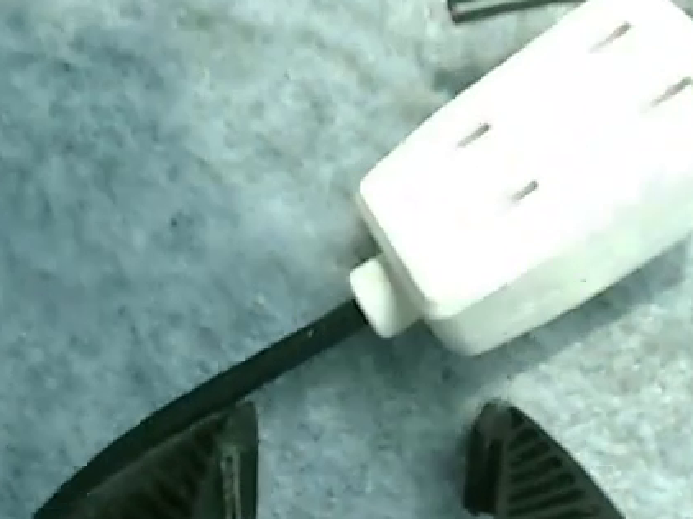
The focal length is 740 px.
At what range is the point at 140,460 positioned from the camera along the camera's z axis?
102mm

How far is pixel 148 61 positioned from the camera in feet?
0.386

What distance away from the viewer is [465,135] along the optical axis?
0.103 meters

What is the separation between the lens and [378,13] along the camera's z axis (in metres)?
0.117

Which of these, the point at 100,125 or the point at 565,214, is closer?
the point at 565,214

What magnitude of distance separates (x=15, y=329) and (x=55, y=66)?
0.043 meters

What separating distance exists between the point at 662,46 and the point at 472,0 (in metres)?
0.031

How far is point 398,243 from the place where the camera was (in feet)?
0.336

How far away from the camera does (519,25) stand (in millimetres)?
118

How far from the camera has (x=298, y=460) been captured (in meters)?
0.123

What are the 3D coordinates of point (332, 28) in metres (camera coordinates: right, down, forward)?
(-0.002, -0.036, 0.117)

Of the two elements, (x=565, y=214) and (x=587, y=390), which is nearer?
(x=565, y=214)

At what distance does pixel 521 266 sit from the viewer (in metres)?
0.096

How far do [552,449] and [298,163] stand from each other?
58mm

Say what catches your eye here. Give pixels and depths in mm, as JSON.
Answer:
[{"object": "white outlet socket", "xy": [577, 160], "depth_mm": 96}]

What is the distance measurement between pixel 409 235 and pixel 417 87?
0.095 feet

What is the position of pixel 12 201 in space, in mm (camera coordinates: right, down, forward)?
(-54, -9, 119)
